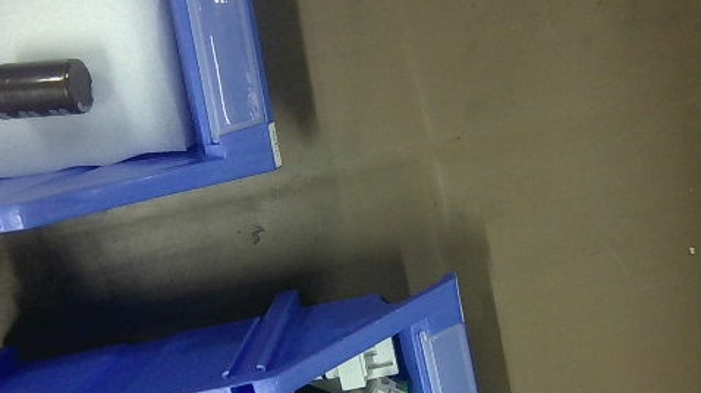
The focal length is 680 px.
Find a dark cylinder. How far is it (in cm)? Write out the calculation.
Location: (52, 88)
Edge pixels: (35, 61), (39, 115)
Size in the image = √((39 − 35)² + (115 − 61)²) = 54 px
Real size ≈ 2.9 cm
Depth = focal length × real size / size in the image = 680 × 2.9 / 54 = 36.5 cm
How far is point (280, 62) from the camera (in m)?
0.415
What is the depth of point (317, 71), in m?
0.417
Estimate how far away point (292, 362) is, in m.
0.324
